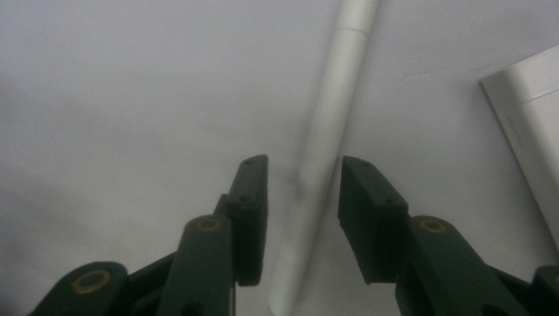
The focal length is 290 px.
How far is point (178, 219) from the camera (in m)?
0.142
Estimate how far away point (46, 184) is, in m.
0.160
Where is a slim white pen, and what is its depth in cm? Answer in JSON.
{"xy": [348, 46], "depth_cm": 10.8}
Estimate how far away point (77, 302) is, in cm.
4.9
